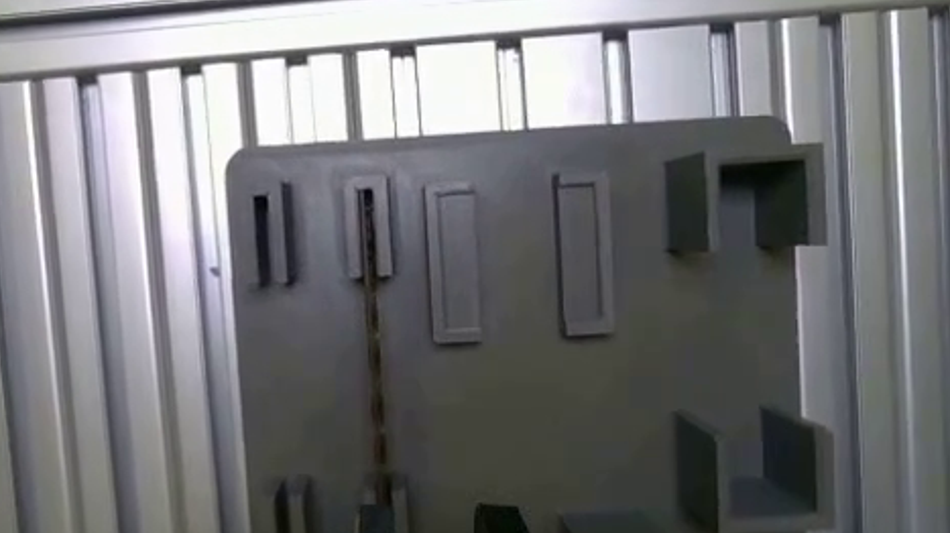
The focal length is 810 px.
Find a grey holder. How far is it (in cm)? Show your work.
Position in the image: (786, 497)
Opposite edges: (679, 475), (831, 468)
Span in pixels = √((831 − 679)² + (475 − 468)²) = 152 px
Actual span ≈ 4.9 cm
Distance from the camera = focal length × actual span ÷ span in pixels = 810 × 4.9 ÷ 152 = 26.1 cm
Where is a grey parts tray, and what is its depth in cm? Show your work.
Position in the image: (586, 289)
Opposite edges: (245, 433), (799, 397)
Span in pixels = √((799 − 245)² + (433 − 397)²) = 555 px
Actual span ≈ 20.6 cm
Distance from the camera = focal length × actual span ÷ span in pixels = 810 × 20.6 ÷ 555 = 30.1 cm
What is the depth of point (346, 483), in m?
0.30
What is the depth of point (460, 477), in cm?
29.9
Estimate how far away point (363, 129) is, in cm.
30.0
